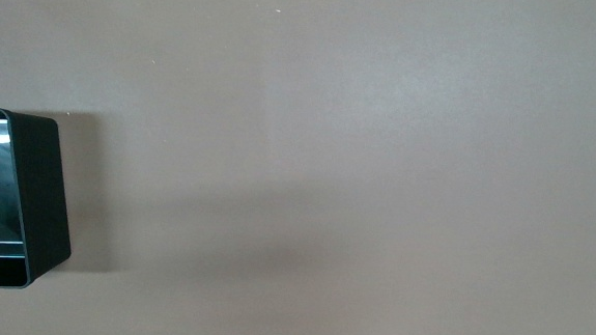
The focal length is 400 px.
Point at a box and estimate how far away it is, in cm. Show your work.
Location: (36, 195)
Edge pixels: (35, 115), (35, 279)
Size in the image = 279 - 115 = 164 px
Actual size: about 22.9 cm
Distance = focal length * actual size / size in the image = 400 * 22.9 / 164 = 55.9 cm
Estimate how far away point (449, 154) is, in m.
0.603
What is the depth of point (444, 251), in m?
0.630
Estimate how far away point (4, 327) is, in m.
0.671
